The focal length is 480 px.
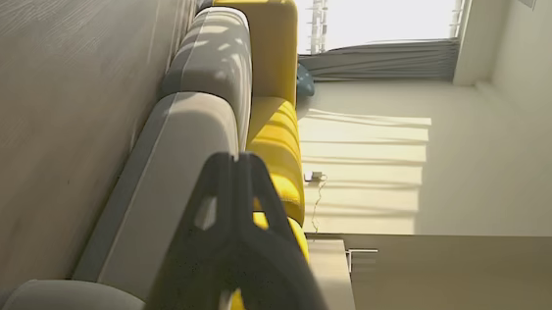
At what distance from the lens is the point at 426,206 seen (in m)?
2.810

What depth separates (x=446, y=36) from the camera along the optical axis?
416.2 cm

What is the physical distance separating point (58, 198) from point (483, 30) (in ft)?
12.583

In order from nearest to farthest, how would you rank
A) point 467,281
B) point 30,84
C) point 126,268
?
point 30,84 < point 126,268 < point 467,281

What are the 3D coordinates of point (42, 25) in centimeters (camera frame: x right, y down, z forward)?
(-50.2, -27.8, 98.3)

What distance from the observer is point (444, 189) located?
295.5cm

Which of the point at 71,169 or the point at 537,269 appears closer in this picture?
the point at 71,169

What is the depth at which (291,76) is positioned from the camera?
3157mm

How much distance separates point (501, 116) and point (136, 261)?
3.434 meters

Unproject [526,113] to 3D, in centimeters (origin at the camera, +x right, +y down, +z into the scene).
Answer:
(185.9, -31.6, 366.2)

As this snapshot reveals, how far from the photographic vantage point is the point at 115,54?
4.794 ft

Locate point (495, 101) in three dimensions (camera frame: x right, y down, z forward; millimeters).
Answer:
(1790, -444, 4017)

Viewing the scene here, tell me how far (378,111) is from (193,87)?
2.119 metres

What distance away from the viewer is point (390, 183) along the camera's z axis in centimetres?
296.8

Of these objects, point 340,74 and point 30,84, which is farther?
point 340,74

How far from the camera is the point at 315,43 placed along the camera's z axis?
163.64 inches

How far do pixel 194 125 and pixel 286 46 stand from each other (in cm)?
160.4

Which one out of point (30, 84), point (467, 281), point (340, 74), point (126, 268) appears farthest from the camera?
point (340, 74)

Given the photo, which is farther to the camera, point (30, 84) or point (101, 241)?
point (101, 241)

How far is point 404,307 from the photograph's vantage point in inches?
99.69

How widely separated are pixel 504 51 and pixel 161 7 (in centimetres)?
310.5

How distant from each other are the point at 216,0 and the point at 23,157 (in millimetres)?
2333

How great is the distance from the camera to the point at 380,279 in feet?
8.790
